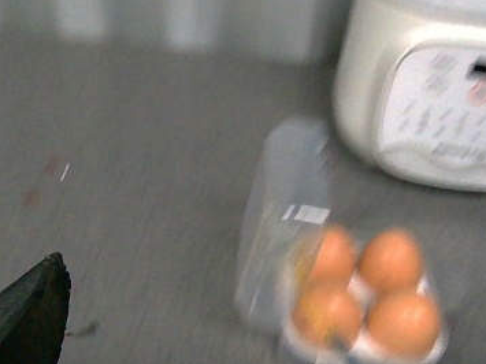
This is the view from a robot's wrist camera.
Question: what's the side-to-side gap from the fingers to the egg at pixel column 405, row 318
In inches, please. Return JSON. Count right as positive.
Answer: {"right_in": 3.4}

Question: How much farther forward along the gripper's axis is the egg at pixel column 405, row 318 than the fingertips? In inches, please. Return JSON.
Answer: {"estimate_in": 5.7}

